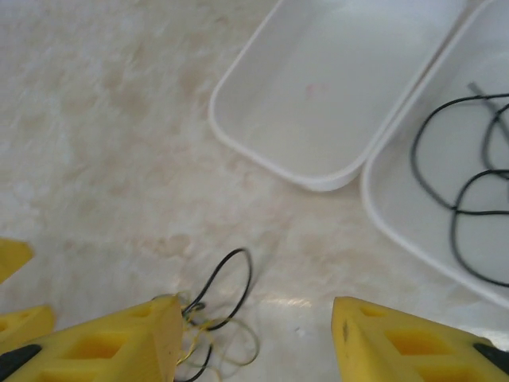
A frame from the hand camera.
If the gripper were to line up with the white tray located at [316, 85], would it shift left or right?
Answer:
Right
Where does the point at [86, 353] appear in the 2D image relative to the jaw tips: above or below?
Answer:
Below
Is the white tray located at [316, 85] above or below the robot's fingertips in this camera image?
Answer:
Above
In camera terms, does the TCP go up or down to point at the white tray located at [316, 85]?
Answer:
Up
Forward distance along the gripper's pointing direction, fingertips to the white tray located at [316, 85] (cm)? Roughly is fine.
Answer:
30 centimeters
